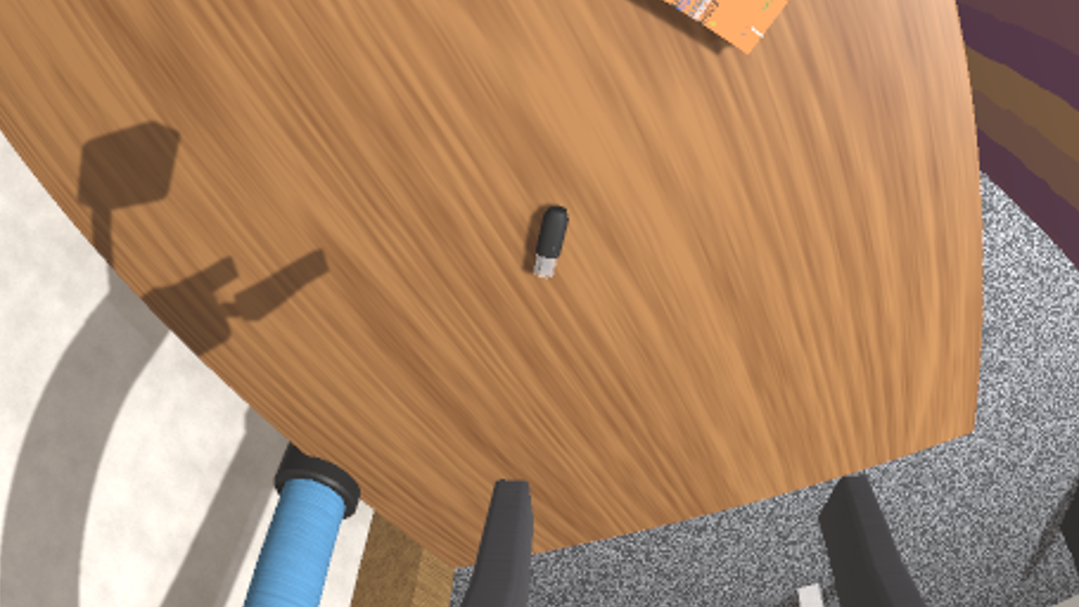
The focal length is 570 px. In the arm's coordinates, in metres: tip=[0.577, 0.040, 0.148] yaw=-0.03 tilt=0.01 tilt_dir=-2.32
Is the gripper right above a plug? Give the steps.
Plug: at (551, 240)
Where the gripper would land: (630, 101)
Error right in the image: about -0.044 m
Error up in the image: about -0.079 m
Image right, in the arm's axes = (cos(yaw), sin(yaw)) = (cos(-0.03), sin(-0.03)) = (1.000, -0.030)
Image up, in the arm's axes = (-sin(yaw), cos(yaw)) = (0.030, 1.000)
Move = error right * image right + error up * image up = -0.044 * (1.000, -0.030) + (-0.079) * (0.030, 1.000) = (-0.046, -0.078) m
New position = tip + move = (0.577, 0.040) + (-0.046, -0.078) = (0.531, -0.038) m
Distance to move = sqrt((-0.046)^2 + (-0.078)^2) = 0.091 m
Lined up (within 0.02 m)? 0.091 >= 0.02, so no
